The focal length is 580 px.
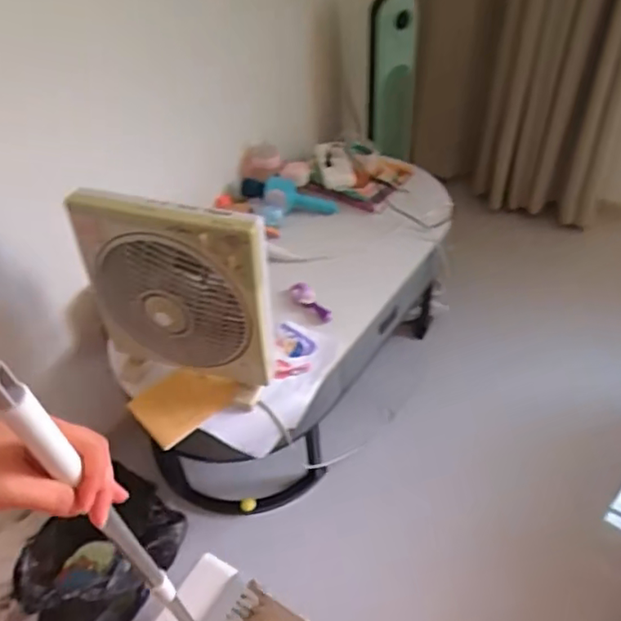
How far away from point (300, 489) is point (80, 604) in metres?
0.519

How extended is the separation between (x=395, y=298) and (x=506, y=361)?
1.259 metres

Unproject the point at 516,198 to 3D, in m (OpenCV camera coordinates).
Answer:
(0.771, -0.420, 2.169)

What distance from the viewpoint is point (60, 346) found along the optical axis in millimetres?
1214

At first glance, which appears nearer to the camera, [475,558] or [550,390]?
[475,558]

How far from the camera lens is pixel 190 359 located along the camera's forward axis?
3.340ft

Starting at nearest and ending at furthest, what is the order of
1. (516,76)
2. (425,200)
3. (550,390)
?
(425,200)
(516,76)
(550,390)

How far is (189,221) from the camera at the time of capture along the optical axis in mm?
846

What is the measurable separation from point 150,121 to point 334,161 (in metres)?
0.498

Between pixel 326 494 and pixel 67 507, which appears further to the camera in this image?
pixel 326 494

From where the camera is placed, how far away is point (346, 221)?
145.3 centimetres

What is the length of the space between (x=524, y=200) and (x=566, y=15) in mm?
623

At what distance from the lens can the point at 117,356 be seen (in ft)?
3.767

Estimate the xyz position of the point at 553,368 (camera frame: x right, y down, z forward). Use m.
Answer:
(0.980, 0.232, 2.344)

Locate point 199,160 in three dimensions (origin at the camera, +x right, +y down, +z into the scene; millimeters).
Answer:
(-260, -353, 1366)

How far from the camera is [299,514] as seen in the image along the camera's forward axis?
1.838 m

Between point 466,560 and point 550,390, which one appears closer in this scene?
point 466,560

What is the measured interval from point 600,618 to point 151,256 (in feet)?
6.141

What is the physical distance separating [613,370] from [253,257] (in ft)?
6.273

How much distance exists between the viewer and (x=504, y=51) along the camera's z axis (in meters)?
2.134

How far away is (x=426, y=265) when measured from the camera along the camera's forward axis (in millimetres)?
1391

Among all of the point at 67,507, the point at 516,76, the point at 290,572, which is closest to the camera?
the point at 67,507

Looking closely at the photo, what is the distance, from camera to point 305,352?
1168 millimetres
